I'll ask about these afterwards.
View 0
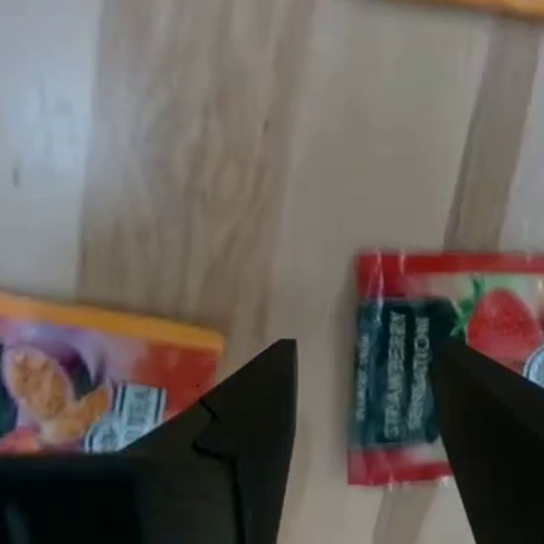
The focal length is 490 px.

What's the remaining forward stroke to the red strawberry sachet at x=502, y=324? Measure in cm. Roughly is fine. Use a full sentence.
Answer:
The along-axis distance from the fingertips to the red strawberry sachet at x=502, y=324 works out to 3 centimetres.
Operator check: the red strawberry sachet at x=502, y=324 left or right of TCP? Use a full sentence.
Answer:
With the gripper as reference, the red strawberry sachet at x=502, y=324 sits to the right.
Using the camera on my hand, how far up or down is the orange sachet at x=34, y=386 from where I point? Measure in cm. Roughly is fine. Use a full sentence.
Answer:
Looking through the wrist camera, the vertical separation between the gripper's forward line and the orange sachet at x=34, y=386 is 1 centimetre down.
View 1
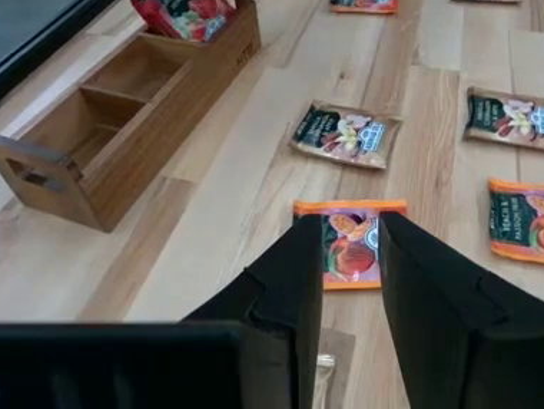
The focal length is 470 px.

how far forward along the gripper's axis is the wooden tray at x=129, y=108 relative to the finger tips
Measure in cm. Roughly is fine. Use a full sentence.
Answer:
Moving straight along its axis, the tool tip reaches the level of the wooden tray at x=129, y=108 after 24 centimetres.
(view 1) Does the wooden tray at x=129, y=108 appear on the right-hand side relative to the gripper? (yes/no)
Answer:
no
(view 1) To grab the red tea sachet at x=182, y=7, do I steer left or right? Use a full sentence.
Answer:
With the gripper as reference, the red tea sachet at x=182, y=7 sits to the left.
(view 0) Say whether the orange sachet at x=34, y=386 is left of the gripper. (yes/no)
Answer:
yes
